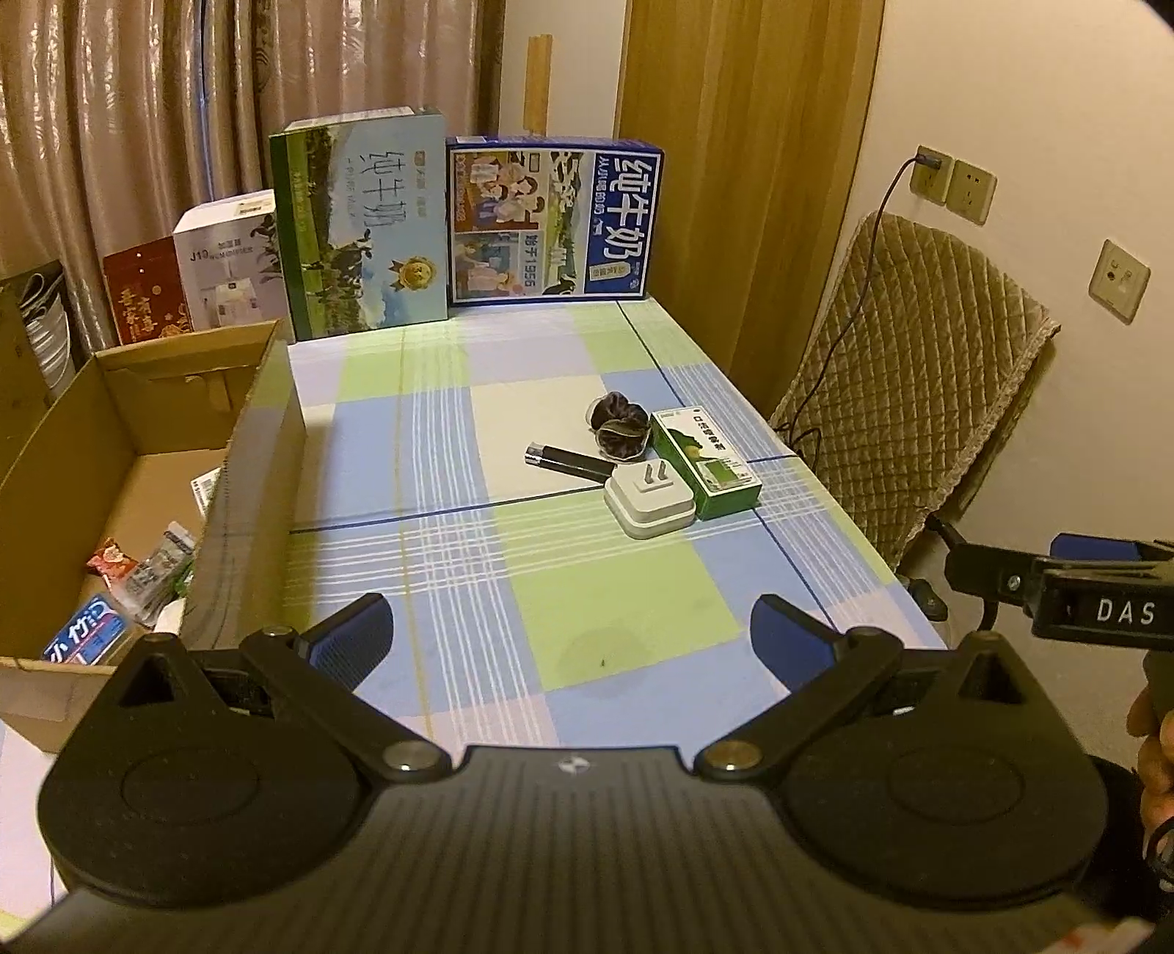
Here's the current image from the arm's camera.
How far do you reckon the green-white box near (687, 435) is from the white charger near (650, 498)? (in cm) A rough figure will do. 9
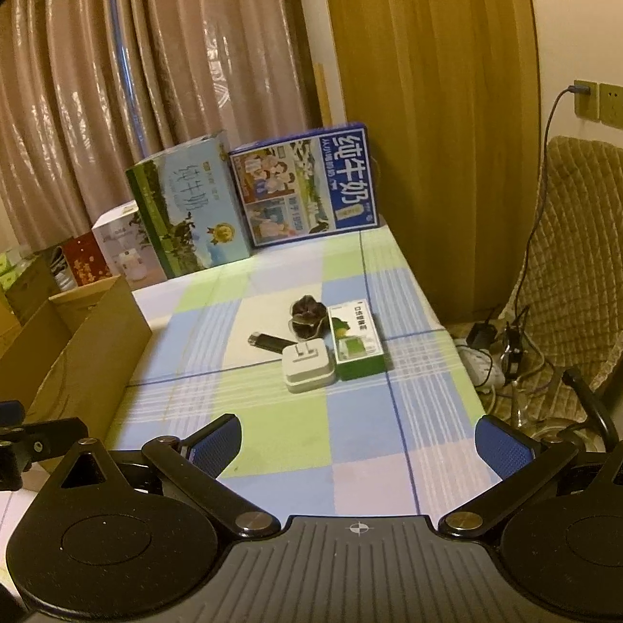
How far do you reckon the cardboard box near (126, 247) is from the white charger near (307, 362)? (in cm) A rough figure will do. 55
